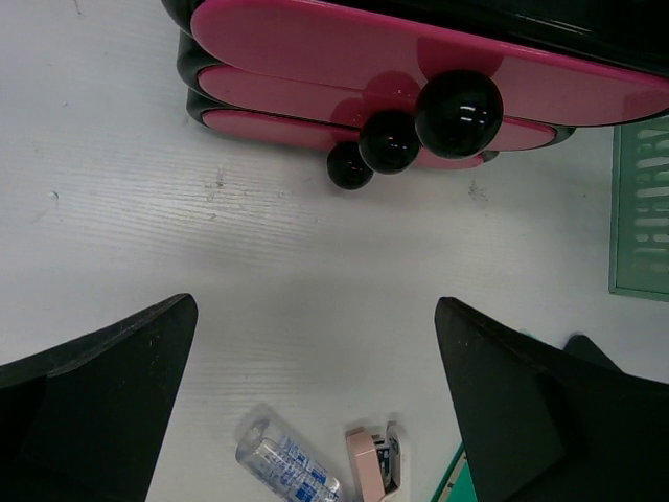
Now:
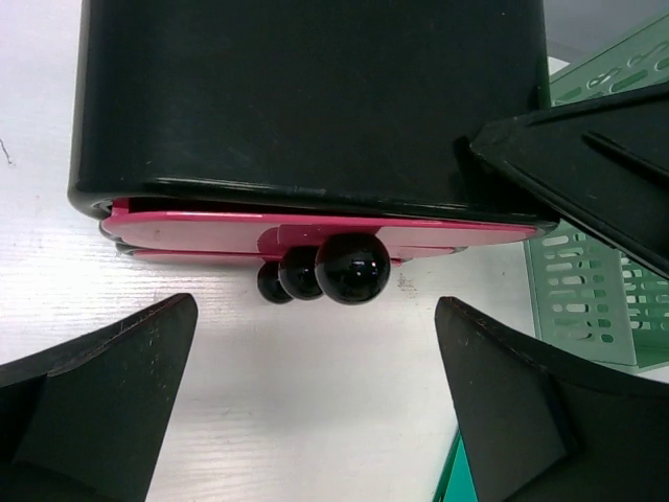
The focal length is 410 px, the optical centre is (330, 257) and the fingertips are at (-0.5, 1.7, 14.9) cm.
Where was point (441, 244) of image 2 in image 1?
[548, 118]
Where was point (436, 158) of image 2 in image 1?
out of view
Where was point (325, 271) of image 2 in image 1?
[426, 119]
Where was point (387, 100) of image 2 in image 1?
out of view
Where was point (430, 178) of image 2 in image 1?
out of view
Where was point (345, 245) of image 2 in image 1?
[455, 83]
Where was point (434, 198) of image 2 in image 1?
[567, 13]
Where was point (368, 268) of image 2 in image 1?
[477, 115]
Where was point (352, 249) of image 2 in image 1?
[463, 88]
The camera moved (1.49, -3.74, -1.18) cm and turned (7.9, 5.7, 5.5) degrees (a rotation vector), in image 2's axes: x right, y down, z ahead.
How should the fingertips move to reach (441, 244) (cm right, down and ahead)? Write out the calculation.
In image 1: (548, 118)
Lens distortion: small
Without the rotation = (548, 118) rotated by (-7.9, -5.7, -5.5) degrees = (481, 167)
Shift in y = 167 − 244 = -77 px
Pixels from centre = 167 − 257 = -90 px
Depth = (focal length × move down − pixels from centre × move ahead) / shift = (410 × (-3.74) − (-90) × (-1.18)) / (-77) = (-1533.4 − 106.2) / (-77) = -1639.6 / (-77) = 21.3 cm
Right of the camera = (x − centre x) × depth / focal length = (441 − 330) × 21.3 / 410 = 5.8 cm
Down from the camera = (y − centre y) × depth / focal length = (244 − 257) × 21.3 / 410 = -0.7 cm
From the fingertips = (right, down, depth) − fingertips = (5.8, -0.7, 21.3) − (-0.5, 1.7, 14.9) = (6.3, -2.4, 6.4) cm
Between the fingers? no
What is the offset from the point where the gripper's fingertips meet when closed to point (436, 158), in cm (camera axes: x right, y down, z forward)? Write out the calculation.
In image 1: out of view, so can't triangulate
Depth ≈ 14.5 cm
Right of the camera = (x − centre x) × depth / focal length = (436 − 330) × 14.5 / 410 = 3.7 cm
Down from the camera = (y − centre y) × depth / focal length = (158 − 257) × 14.5 / 410 = -3.5 cm
From the fingertips = (right, down, depth) − fingertips = (3.7, -3.5, 14.5) − (-0.5, 1.7, 14.9) = (4.2, -5.2, -0.4) cm
Between the fingers? no
